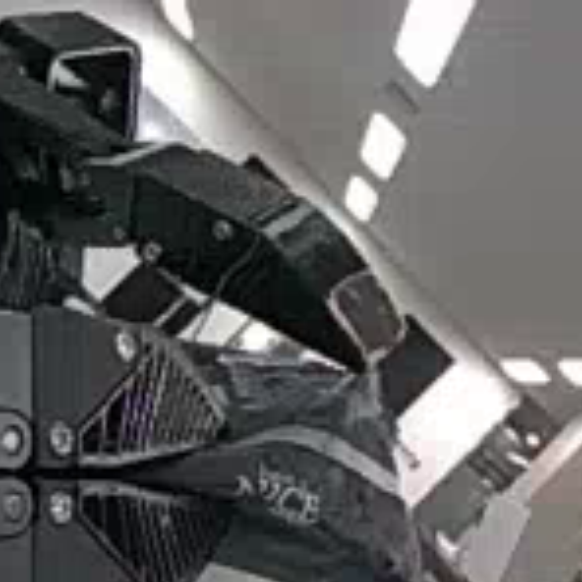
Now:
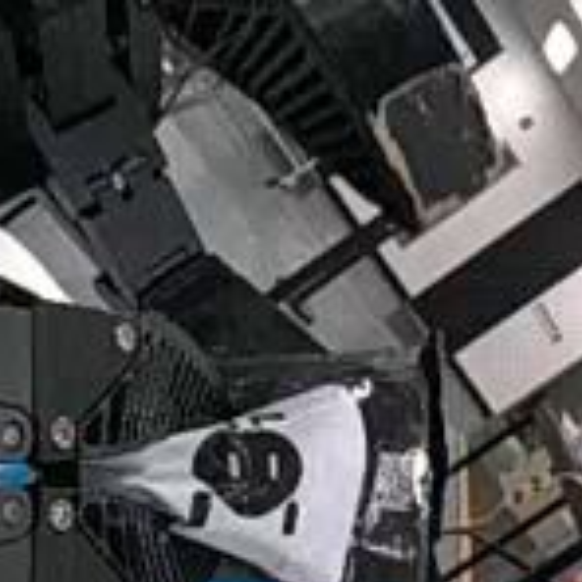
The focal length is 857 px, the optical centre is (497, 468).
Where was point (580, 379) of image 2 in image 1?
[445, 499]
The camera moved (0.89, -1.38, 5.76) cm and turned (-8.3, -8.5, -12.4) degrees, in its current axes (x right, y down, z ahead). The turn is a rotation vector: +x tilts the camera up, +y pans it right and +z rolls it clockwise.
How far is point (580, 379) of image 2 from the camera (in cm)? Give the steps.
Same point in image 1: (445, 499)
Lens distortion: small
Corrected for the turn = (445, 499) rotated by (8.3, 8.5, 12.4) degrees = (580, 377)
Shift in y = 377 - 379 = -2 px, too small to triangulate
Depth: about 743.2 cm
